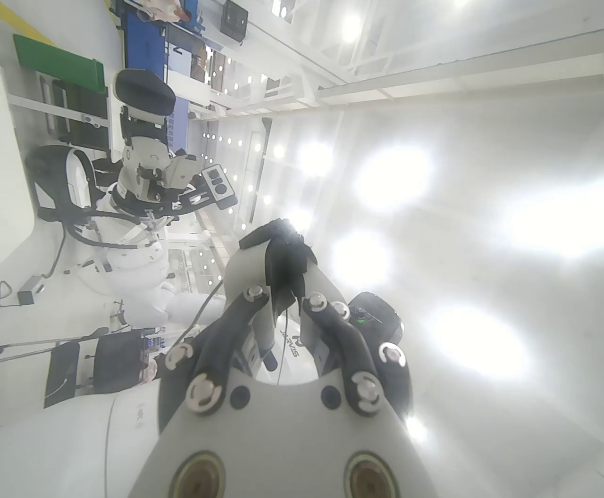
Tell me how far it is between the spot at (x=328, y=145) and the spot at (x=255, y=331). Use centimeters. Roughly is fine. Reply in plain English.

The estimated distance from the spot at (x=255, y=331) to the spot at (x=328, y=145) is 385 cm.

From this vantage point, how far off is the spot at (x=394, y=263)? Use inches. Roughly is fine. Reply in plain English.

The z-distance from the camera to the spot at (x=394, y=263) is 104 in.

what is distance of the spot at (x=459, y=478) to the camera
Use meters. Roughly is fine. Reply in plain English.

Along the camera's viewing axis, the spot at (x=459, y=478) is 2.03 m out.

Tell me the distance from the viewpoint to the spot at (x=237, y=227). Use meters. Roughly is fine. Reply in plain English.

The distance between the lens and the spot at (x=237, y=227) is 6.70 m.

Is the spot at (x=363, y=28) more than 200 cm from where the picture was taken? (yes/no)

yes

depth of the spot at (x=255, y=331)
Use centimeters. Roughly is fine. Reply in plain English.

From the lens, the spot at (x=255, y=331) is about 10 cm away.

